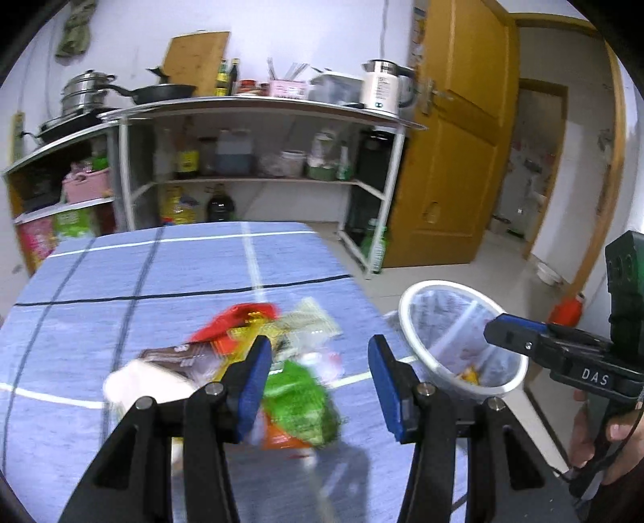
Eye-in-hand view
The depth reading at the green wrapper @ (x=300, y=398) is 16.2 cm.
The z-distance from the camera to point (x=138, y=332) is 21.1 cm.
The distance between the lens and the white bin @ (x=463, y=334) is 41.2 cm.
